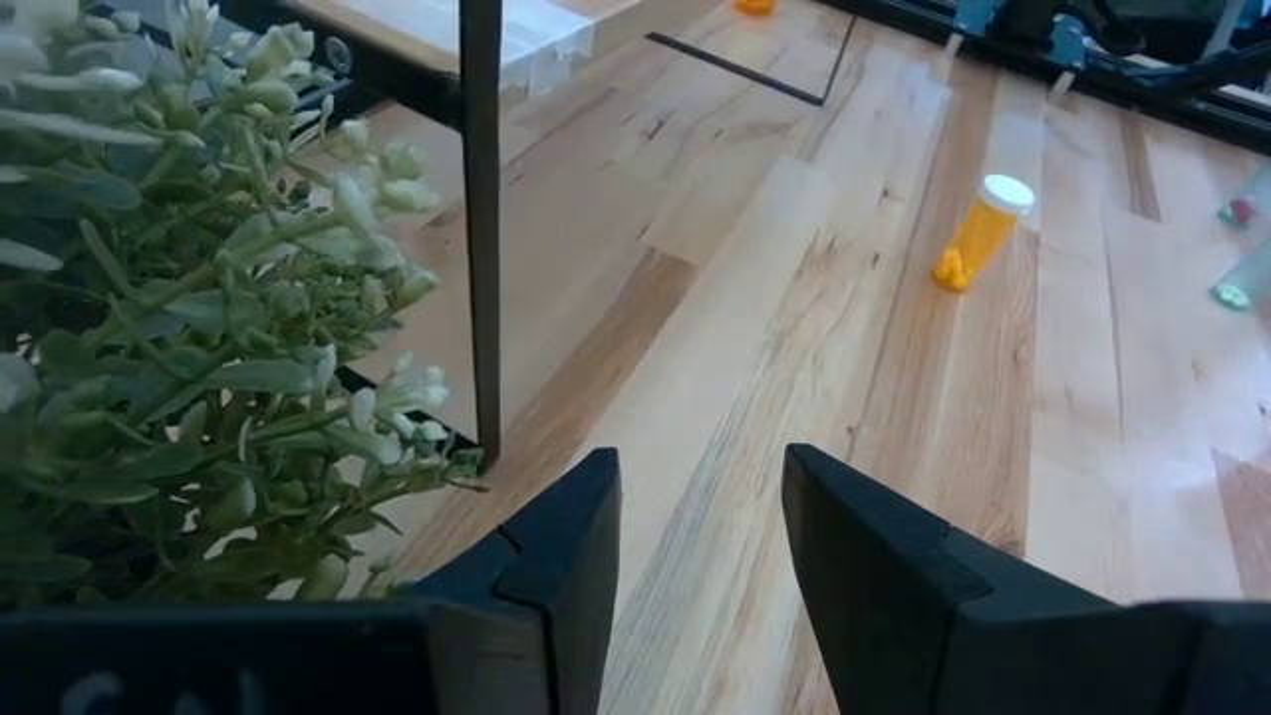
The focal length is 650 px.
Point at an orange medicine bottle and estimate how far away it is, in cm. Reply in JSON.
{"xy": [1003, 201], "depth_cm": 32.0}
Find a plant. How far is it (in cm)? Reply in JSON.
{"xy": [201, 288], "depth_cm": 8.7}
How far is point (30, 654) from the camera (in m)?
0.036
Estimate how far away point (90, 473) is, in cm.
8.0
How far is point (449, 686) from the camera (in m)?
0.039
